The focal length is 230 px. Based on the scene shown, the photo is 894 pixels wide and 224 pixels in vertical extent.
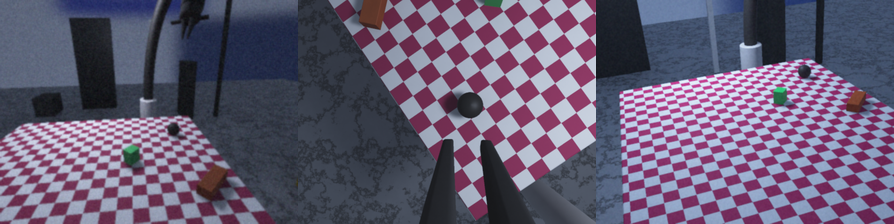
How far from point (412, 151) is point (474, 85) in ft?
2.45

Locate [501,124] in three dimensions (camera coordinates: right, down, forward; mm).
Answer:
(93, 22, 399)

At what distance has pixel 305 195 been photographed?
1107mm

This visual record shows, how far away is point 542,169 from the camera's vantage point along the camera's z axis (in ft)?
1.29

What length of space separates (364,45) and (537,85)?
0.31m

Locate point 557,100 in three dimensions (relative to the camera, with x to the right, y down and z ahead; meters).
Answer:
(0.186, -0.020, 0.395)

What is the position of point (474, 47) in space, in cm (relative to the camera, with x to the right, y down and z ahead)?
(4.8, -11.2, 40.5)

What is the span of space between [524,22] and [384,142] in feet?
2.83

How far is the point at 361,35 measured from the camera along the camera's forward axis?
41.7 centimetres

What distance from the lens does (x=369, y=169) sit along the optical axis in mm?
1093

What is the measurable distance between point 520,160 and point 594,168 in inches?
33.32

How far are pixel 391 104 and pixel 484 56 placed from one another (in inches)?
30.22

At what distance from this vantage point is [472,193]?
39.9cm

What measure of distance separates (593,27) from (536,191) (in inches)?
21.13

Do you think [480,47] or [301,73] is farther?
[301,73]

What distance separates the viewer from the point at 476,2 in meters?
0.41

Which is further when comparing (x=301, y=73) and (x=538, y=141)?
(x=301, y=73)

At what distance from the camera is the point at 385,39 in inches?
16.32

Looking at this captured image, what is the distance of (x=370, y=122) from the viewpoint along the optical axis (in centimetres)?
109.8

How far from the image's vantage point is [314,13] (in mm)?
1129
